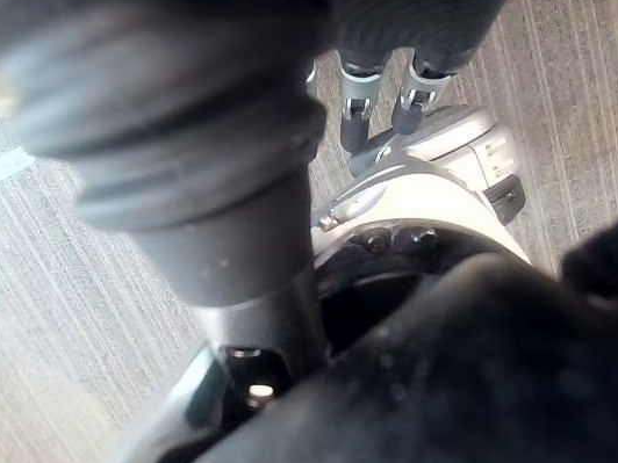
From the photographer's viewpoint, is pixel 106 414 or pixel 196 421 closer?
pixel 196 421

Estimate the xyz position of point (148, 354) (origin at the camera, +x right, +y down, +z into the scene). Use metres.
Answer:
(-0.376, 0.288, 0.818)

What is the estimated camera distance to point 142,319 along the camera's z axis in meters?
0.793

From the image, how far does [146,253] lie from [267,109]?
34 mm

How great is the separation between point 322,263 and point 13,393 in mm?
1241

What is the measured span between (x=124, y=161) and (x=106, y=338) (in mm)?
938

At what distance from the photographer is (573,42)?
486 millimetres

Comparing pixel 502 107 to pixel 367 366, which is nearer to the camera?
pixel 367 366

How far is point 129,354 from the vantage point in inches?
32.69

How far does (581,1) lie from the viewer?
47.3 centimetres

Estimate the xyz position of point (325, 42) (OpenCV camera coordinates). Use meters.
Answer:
(0.003, -0.034, 0.063)

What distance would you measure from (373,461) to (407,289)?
5.6 centimetres

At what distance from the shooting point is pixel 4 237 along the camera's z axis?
2.666ft

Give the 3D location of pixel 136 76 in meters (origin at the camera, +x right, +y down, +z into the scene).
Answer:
(-0.023, -0.021, 0.048)

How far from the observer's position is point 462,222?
0.181m

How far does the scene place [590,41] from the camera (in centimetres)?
48.1

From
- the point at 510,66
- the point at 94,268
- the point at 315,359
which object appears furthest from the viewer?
the point at 94,268

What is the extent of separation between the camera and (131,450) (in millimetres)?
70

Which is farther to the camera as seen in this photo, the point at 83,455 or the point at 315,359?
the point at 83,455

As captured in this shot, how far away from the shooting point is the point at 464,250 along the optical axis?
109 millimetres

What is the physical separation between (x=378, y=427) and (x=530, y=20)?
0.626 metres

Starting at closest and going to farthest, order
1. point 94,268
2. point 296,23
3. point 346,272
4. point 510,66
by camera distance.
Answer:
point 296,23 → point 346,272 → point 510,66 → point 94,268
